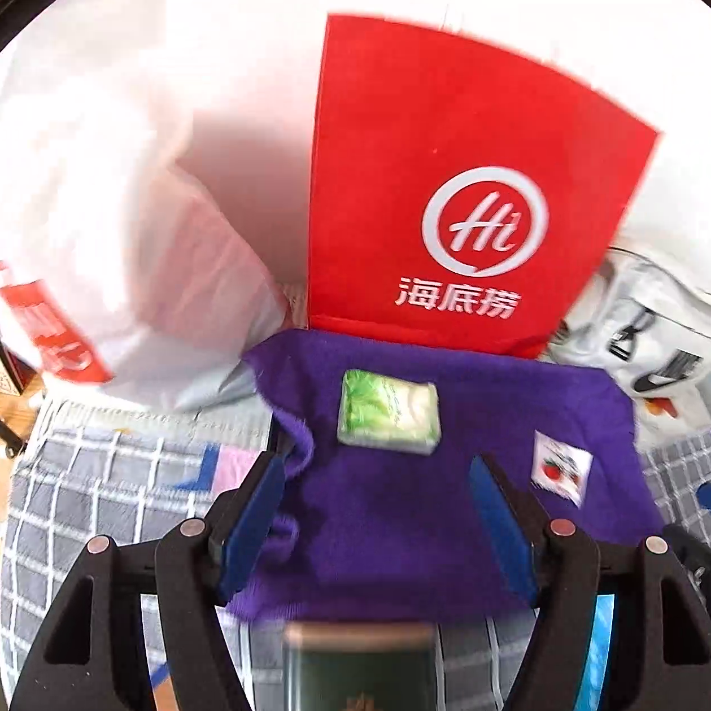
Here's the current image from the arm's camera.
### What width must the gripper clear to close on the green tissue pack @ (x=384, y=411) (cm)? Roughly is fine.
The green tissue pack @ (x=384, y=411): about 8 cm.

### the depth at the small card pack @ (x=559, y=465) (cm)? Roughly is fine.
About 27 cm.

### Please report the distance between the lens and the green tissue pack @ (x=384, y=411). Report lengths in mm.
Roughly 259 mm from the viewpoint.

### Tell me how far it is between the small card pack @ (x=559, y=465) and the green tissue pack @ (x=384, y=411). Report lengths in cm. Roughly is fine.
They're about 17 cm apart.

